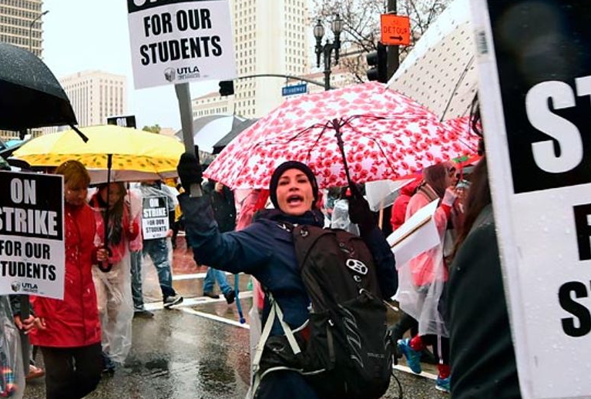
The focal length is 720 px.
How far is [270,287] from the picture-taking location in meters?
3.45

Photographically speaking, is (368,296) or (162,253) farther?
(162,253)

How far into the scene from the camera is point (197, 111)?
4524cm

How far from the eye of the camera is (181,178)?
3.17 metres

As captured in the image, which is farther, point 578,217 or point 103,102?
point 103,102

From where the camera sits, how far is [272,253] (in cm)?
348

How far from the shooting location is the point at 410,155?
4.37 m

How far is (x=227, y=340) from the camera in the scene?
803cm

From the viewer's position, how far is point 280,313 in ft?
11.2

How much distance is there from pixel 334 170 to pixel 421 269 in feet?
3.99

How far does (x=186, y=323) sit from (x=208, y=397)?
2.97 m

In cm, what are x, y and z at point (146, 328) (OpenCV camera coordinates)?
(-171, 149, 869)

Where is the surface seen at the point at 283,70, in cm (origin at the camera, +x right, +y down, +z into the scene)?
(-64, -732, 4096)

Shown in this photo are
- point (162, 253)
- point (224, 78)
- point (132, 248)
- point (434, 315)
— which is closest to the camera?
point (224, 78)

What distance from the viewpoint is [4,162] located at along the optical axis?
31.7ft

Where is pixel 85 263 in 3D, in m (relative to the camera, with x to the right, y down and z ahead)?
(-1.40, 0.43, 5.01)

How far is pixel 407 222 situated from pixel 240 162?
1327mm

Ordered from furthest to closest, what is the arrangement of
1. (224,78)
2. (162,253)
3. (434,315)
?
(162,253)
(434,315)
(224,78)

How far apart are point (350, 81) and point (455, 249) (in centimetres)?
3937

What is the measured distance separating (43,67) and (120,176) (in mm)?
3368

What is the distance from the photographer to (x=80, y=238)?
503 cm

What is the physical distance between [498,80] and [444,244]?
4190 mm

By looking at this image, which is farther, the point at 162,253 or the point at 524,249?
the point at 162,253
